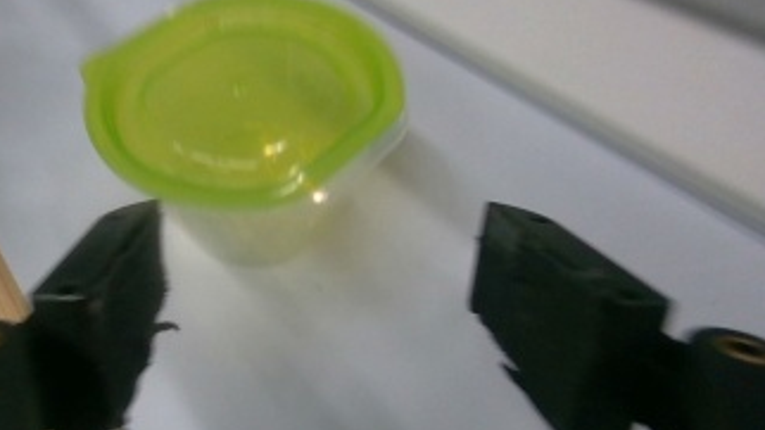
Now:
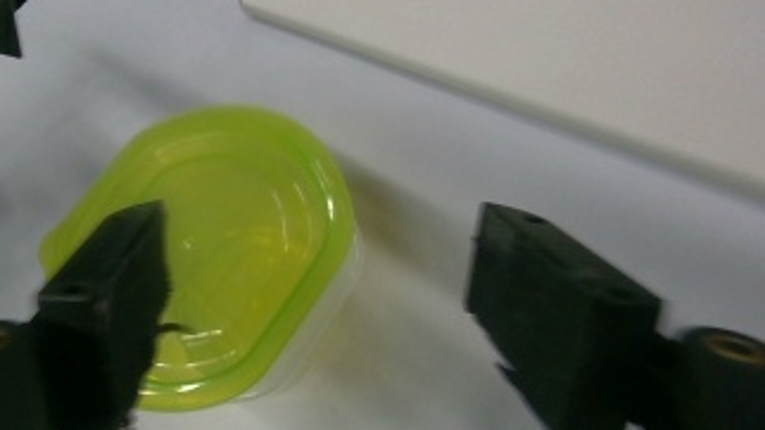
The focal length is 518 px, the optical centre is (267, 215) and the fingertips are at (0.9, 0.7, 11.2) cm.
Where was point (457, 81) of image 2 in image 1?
[475, 54]
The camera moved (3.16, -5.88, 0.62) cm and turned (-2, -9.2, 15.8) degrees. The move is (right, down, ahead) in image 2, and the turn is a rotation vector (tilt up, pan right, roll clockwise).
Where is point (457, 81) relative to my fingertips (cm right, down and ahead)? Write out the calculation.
In image 1: (475, 54)
Lens distortion: small
Without the rotation = (475, 54) rotated by (2, 9.2, -15.8) degrees = (521, -46)
Disparity in y = -46 − 81 = -127 px
Pixels from centre = -46 − 215 = -261 px
Depth = (focal length × move down − pixels from centre × move ahead) ÷ disparity = (518 × (-5.88) − (-261) × 0.62) ÷ (-127) = (-3045.84 − (-161.82)) ÷ (-127) = -2884.02 ÷ (-127) = 22.7 cm
Right of the camera = (x − centre x) × depth ÷ focal length = (457 − 267) × 22.7 ÷ 518 = 8.3 cm
Down from the camera = (y − centre y) × depth ÷ focal length = (81 − 215) × 22.7 ÷ 518 = -5.9 cm
From the fingertips = (right, down, depth) − fingertips = (8.3, -5.9, 22.7) − (0.9, 0.7, 11.2) = (7.4, -6.6, 11.5) cm
Would closing now pinch that exact spot? no
